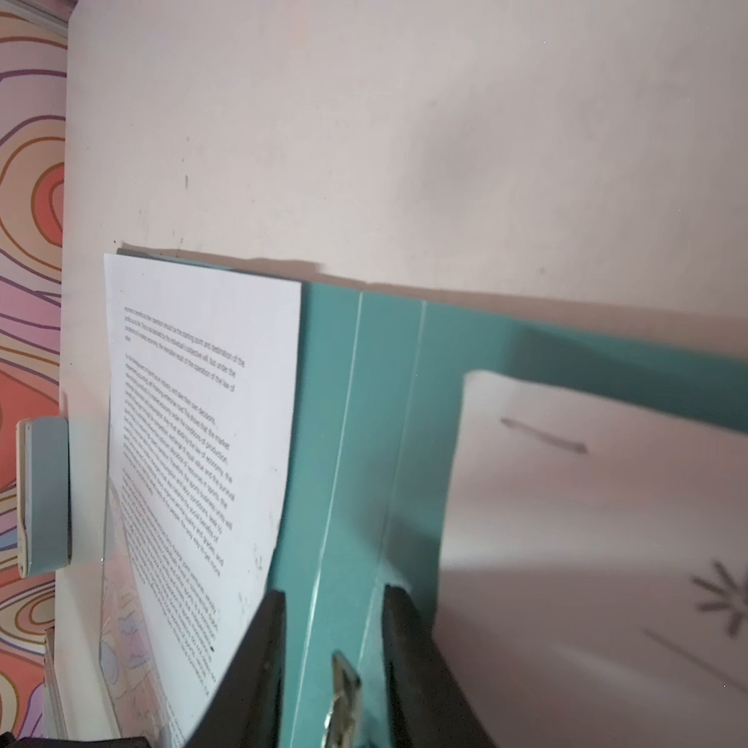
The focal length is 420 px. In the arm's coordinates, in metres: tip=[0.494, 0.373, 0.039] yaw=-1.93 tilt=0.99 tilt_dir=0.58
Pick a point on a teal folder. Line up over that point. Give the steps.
Teal folder: at (386, 354)
Spot straight below the gripper: (375, 591)
Offset right in the picture ≈ 0.006 m
Offset up in the picture ≈ 0.055 m
Picture right, in the arm's axes = (cos(yaw), sin(yaw)) = (cos(-1.93), sin(-1.93)) = (-0.352, -0.936)
Picture up, in the arm's axes = (-sin(yaw), cos(yaw)) = (0.936, -0.352)
Move = offset right × picture right + offset up × picture up = 0.006 × (-0.352, -0.936) + 0.055 × (0.936, -0.352) = (0.049, -0.025) m
Goal = tip + move = (0.494, 0.373) + (0.049, -0.025) = (0.543, 0.348) m
Distance to move = √(0.049² + (-0.025)²) = 0.055 m
Lined up already (within 0.02 m)? 0.055 ≥ 0.02, so no
